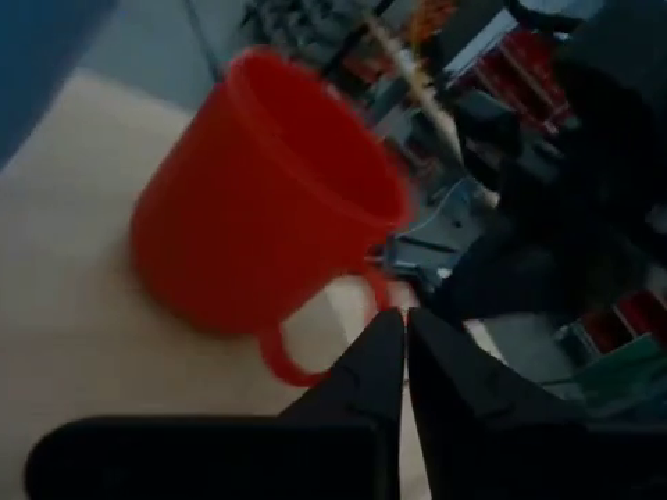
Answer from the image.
Can you tell how far point (467,200) is from the camera? Answer: Approximately 3.56 meters.
Please identify which of point (393,215) and point (638,68) is nearest the camera. Answer: It looks like point (638,68) is nearer.
So how far away from us is point (607,57) in this picture? Answer: Its depth is about 0.14 meters.
Find the distance between point (588,360) and the camera. Answer: The depth is 3.17 meters.
Please tell me the depth of point (446,259) as seen from the camera. Answer: 3.12 meters.
Point (163,45) — depth? Answer: 2.39 meters from the camera.
Now find how far point (163,45) is from point (467,200). Answer: Somewhere around 2.38 meters.
